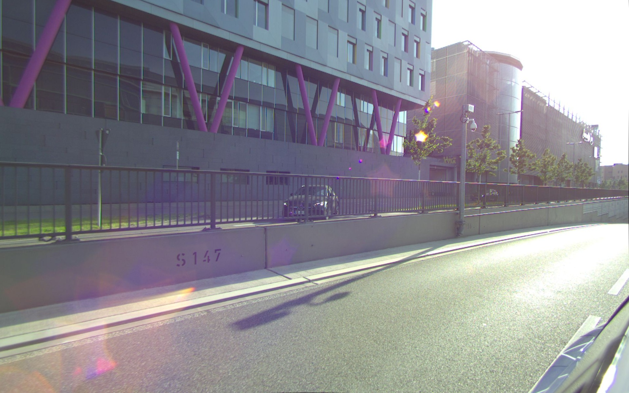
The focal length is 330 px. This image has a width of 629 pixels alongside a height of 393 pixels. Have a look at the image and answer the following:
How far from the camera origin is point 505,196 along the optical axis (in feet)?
48.7

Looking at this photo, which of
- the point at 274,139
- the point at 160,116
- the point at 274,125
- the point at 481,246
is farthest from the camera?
the point at 274,125

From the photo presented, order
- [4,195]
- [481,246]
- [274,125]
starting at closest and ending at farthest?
[481,246], [4,195], [274,125]

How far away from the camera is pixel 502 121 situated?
195 ft

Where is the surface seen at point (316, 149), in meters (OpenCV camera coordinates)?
(0.59, -3.91, 30.34)

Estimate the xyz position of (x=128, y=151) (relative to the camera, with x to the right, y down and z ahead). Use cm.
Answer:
(-1126, -247, 2017)

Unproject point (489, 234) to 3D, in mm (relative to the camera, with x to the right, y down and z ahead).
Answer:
(6822, 1529, 12394)

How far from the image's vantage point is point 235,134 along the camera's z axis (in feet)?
81.6

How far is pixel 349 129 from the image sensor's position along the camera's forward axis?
35888 mm

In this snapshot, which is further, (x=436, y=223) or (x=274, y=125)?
(x=274, y=125)

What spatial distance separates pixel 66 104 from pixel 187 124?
7.17 metres

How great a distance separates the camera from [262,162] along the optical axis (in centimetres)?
2653

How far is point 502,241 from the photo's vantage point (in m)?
10.8

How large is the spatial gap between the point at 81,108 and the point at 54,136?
8.44 ft

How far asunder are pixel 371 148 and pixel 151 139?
25.2m

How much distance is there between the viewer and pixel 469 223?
39.6 ft

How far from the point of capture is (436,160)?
1831 inches

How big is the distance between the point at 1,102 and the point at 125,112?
5928mm

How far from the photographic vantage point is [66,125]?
59.5 ft

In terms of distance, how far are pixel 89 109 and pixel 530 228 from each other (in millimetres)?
25123

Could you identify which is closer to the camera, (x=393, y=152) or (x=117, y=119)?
(x=117, y=119)

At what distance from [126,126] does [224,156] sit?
666 cm
